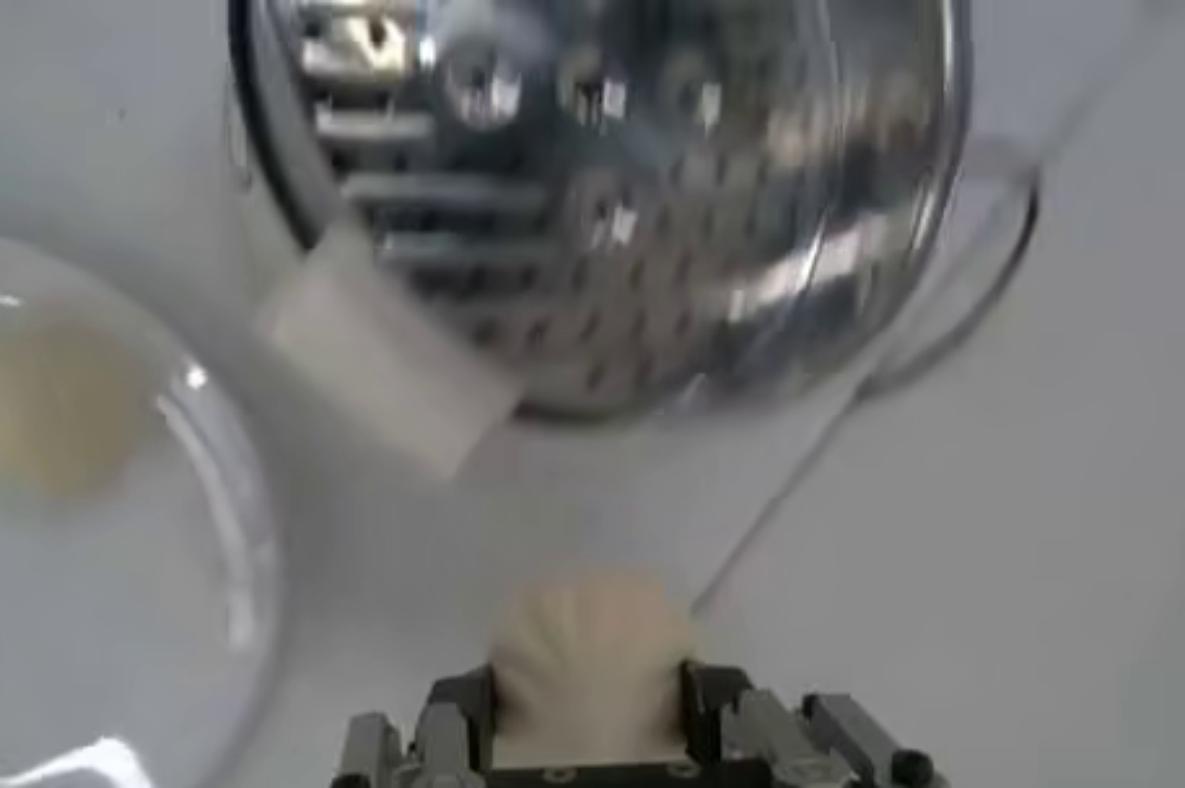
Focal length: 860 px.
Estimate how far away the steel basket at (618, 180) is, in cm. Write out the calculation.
True size ≈ 28.0 cm
Edges: (283, 211), (942, 211)
Apparent size = 942 − 283 = 659 px
Distance = focal length × true size / apparent size = 860 × 28.0 / 659 = 36.5 cm
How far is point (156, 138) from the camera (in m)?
0.432
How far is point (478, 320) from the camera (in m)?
0.357
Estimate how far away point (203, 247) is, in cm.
44.6
